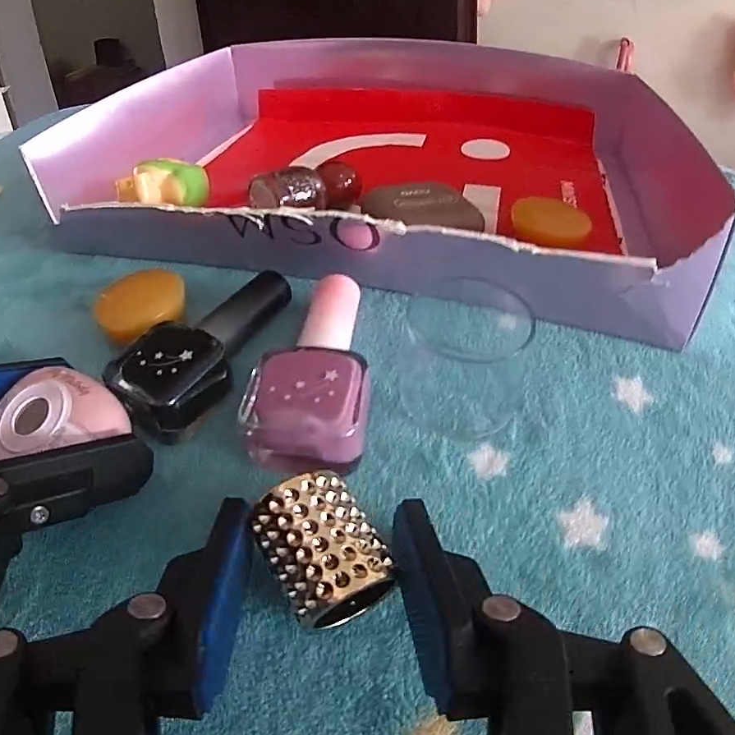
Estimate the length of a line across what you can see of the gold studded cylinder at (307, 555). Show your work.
True size ≈ 2.3 cm
Opposite edges: (273, 574), (369, 522)
Apparent size = √((369 − 273)² + (574 − 522)²) = 109 px
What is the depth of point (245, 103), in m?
0.364
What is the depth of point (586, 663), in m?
0.064
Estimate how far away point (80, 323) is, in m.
0.203
